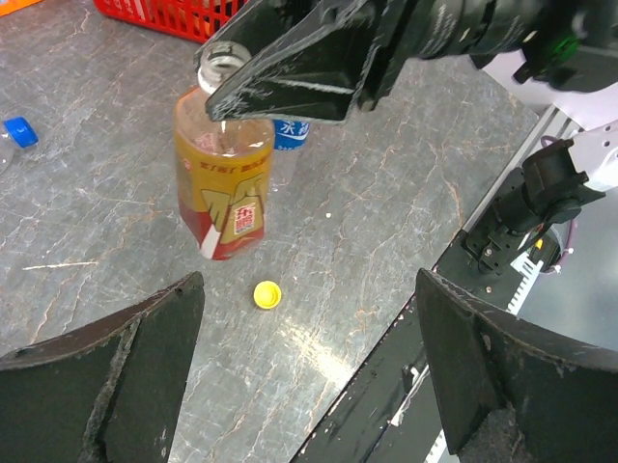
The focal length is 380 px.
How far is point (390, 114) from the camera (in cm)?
60.0
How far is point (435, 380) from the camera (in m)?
0.125
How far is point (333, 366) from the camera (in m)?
0.428
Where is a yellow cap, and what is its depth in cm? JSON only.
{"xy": [266, 294], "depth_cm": 43.3}
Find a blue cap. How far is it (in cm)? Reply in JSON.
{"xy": [17, 127], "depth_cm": 39.1}
